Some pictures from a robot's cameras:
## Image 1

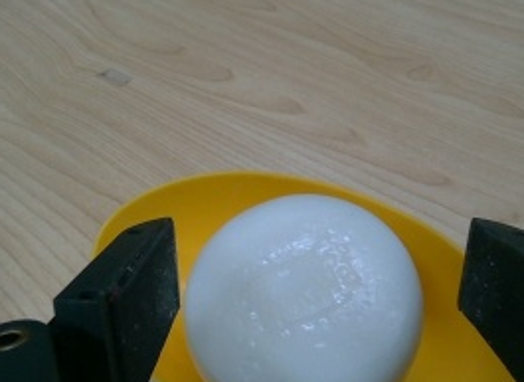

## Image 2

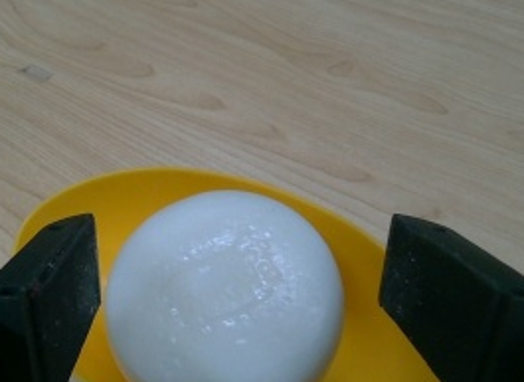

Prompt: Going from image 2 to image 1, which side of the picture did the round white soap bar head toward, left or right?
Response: right

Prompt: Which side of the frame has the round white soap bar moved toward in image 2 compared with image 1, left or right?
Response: left

